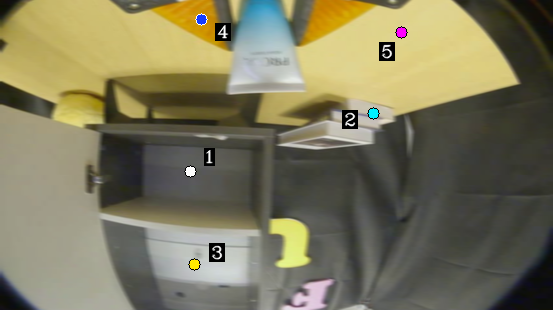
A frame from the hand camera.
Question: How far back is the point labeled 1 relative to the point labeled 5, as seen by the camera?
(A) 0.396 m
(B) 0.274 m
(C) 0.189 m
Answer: (A) 0.396 m

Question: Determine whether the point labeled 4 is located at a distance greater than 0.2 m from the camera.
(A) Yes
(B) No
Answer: (B) No

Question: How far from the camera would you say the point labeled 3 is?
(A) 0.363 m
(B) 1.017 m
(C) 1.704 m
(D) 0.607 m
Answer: (D) 0.607 m

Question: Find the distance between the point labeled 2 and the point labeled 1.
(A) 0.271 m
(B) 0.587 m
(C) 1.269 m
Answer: (B) 0.587 m

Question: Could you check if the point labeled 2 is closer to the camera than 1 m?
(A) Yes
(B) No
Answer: (A) Yes

